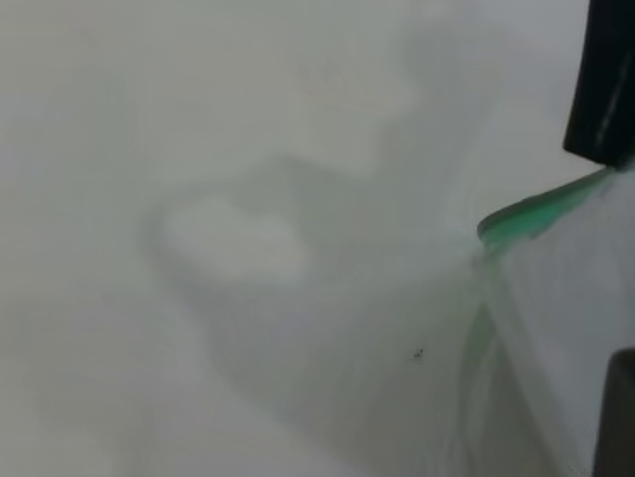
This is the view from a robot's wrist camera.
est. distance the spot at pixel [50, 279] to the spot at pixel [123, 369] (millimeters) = 37
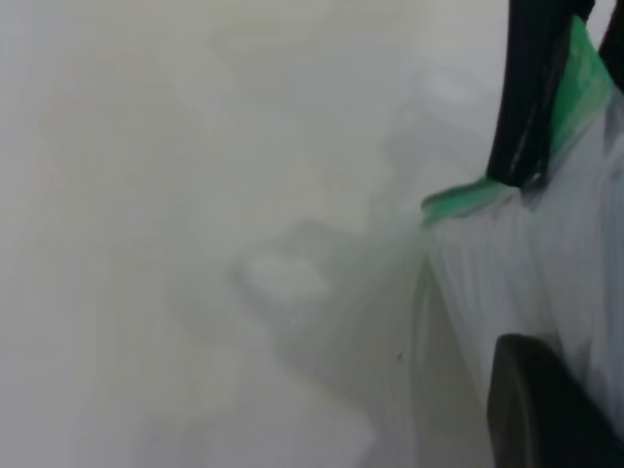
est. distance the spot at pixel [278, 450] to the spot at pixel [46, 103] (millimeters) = 277
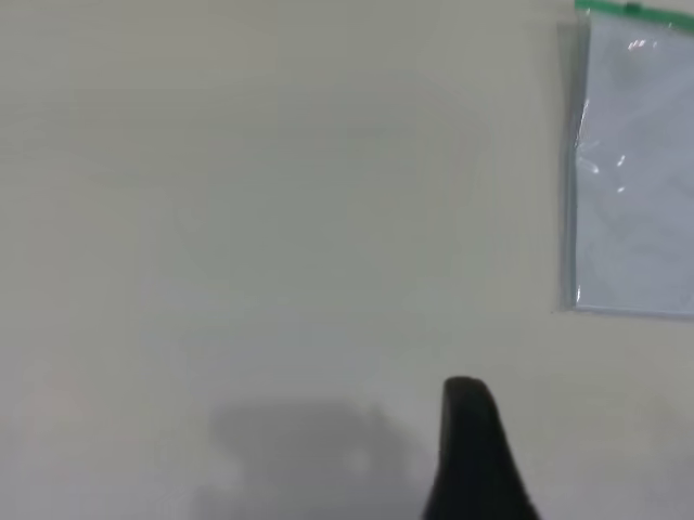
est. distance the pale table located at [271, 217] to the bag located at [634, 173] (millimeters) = 271
